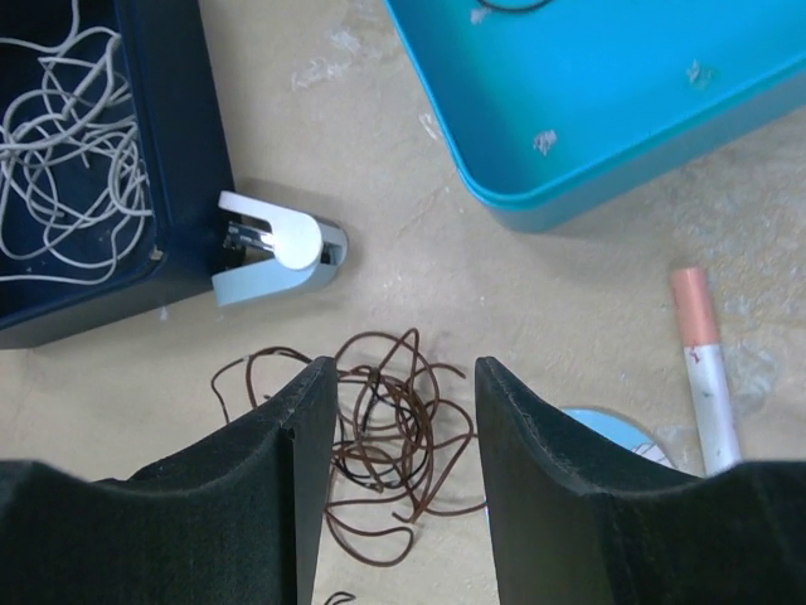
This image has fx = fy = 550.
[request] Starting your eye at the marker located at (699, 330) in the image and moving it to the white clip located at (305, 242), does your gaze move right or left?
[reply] Left
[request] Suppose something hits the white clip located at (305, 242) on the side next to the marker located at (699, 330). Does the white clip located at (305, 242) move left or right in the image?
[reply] Left
